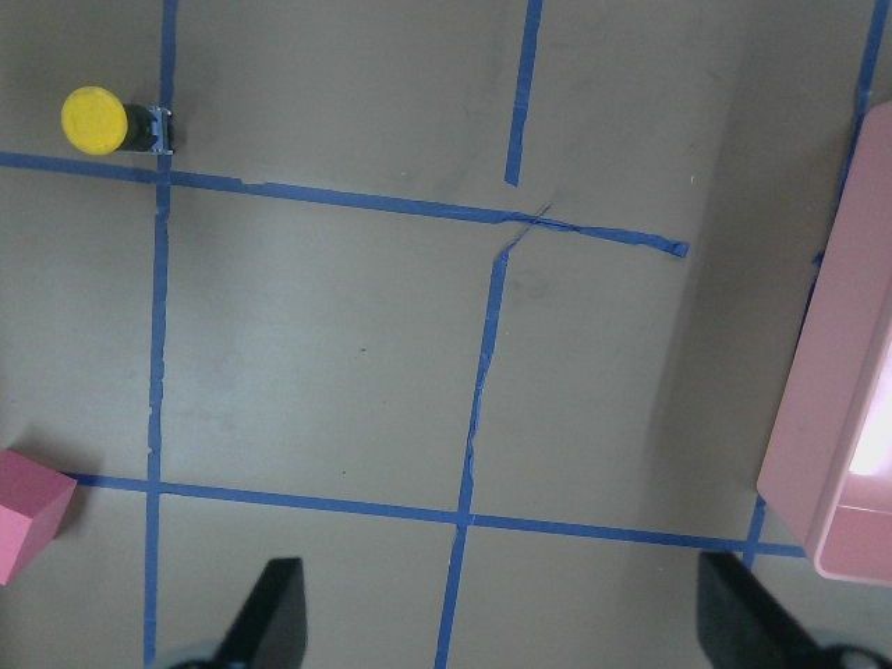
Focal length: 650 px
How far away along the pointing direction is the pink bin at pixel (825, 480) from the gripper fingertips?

25.2 centimeters.

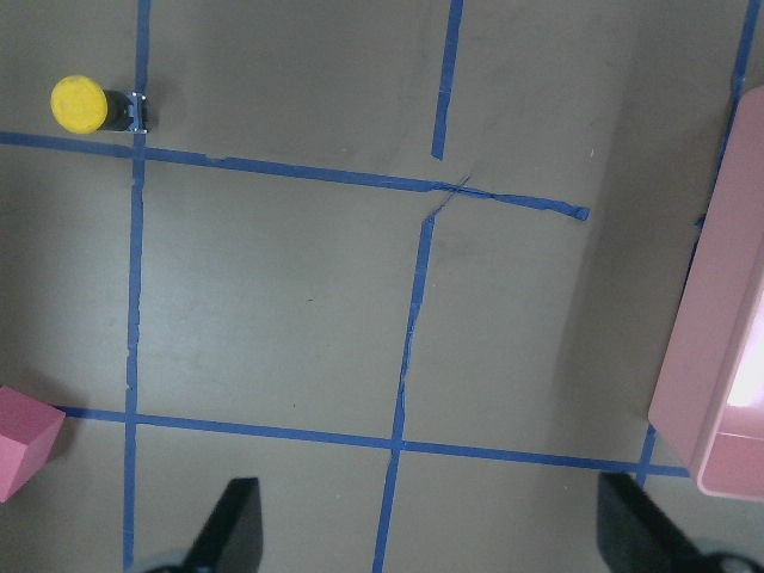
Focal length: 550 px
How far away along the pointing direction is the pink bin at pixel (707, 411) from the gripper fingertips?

25.1 centimeters.

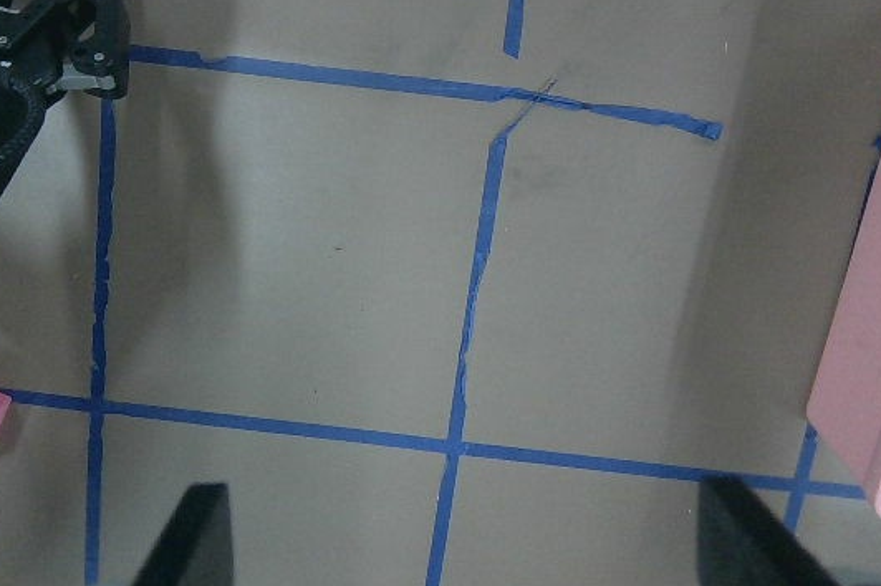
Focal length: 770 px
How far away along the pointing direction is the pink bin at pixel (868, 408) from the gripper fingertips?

26.6 centimeters.

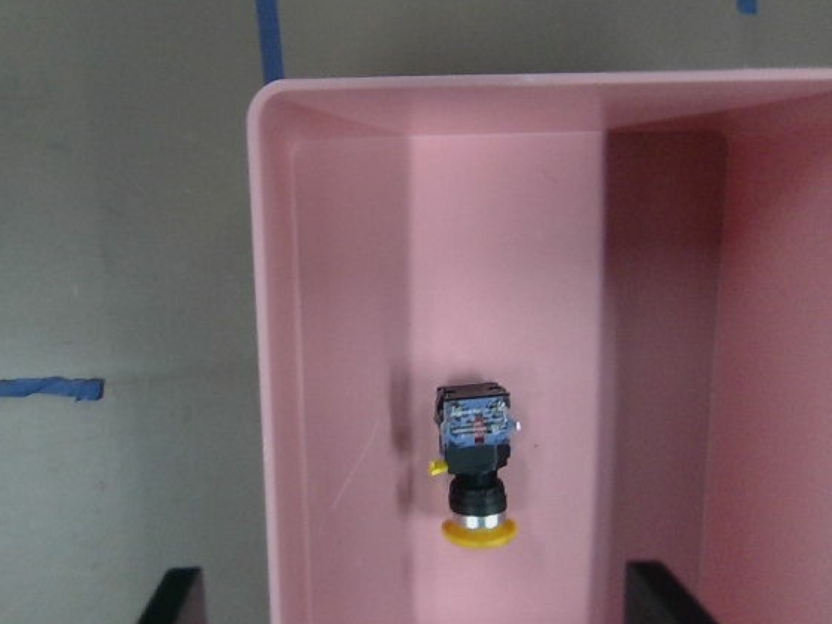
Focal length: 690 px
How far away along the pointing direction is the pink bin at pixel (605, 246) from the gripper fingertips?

20.0 centimeters.

